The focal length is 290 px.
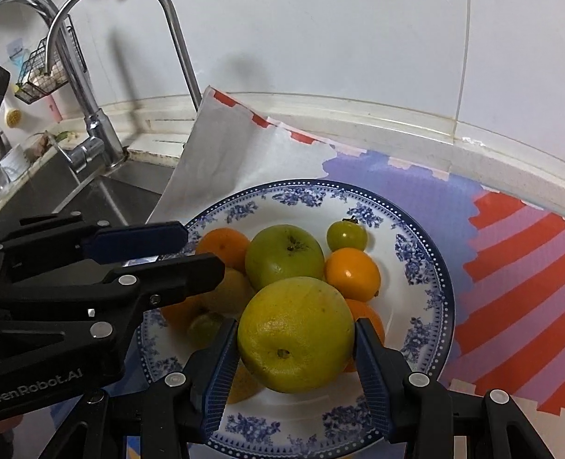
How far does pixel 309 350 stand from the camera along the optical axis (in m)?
0.09

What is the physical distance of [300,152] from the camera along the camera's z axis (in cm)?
29.3

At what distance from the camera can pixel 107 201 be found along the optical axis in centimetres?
36.4

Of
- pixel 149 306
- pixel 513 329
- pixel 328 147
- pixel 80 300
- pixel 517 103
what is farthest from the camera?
pixel 328 147

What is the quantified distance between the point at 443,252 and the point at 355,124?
0.494 feet

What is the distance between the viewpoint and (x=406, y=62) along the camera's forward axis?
20.6 centimetres

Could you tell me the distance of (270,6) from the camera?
0.733 ft

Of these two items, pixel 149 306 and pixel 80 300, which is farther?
pixel 149 306

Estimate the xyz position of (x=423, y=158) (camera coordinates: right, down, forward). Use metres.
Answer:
(0.136, -0.071, 0.247)

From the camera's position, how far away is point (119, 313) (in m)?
0.08

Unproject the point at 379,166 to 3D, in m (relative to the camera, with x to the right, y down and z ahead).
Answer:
(0.094, -0.063, 0.264)

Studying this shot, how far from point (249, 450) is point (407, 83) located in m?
0.30

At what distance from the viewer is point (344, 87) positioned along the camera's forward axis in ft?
0.84

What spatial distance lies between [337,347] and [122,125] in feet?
1.90

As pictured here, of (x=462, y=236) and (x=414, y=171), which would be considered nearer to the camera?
(x=462, y=236)

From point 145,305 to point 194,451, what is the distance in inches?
4.15

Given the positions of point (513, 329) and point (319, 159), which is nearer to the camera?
point (513, 329)

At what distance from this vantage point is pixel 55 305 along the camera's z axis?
0.07 metres

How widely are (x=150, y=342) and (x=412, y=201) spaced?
0.24 m

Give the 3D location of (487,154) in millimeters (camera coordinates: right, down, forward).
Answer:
(186, -73, 207)

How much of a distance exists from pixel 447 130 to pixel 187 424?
28.6cm

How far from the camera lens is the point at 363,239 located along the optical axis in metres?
0.19

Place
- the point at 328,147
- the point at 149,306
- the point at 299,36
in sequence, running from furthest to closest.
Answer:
the point at 328,147 → the point at 299,36 → the point at 149,306
